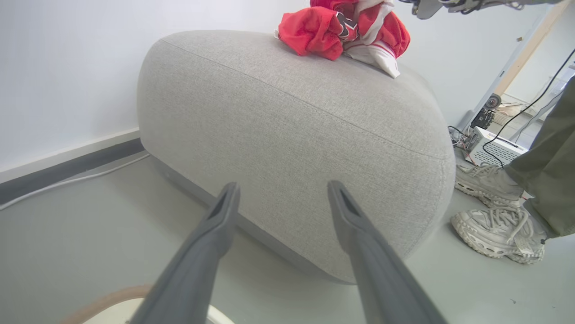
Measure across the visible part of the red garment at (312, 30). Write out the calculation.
Physical size ≈ 14.5 cm
Edges: (278, 26), (356, 37)
Size in the image = √((356 − 278)² + (37 − 26)²) = 79 px
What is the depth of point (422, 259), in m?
0.565
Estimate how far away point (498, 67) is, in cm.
113.1
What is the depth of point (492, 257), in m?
0.614
